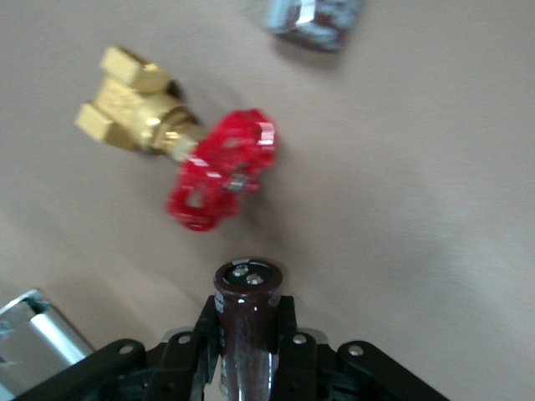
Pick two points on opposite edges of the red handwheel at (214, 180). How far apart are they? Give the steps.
Physical size ≈ 4.9 cm
Opposite edges: (178, 222), (269, 119)
Apparent size = √((269 - 178)² + (222 - 119)²) = 137 px
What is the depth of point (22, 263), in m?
0.170
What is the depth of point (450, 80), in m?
0.132
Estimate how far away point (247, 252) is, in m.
0.160
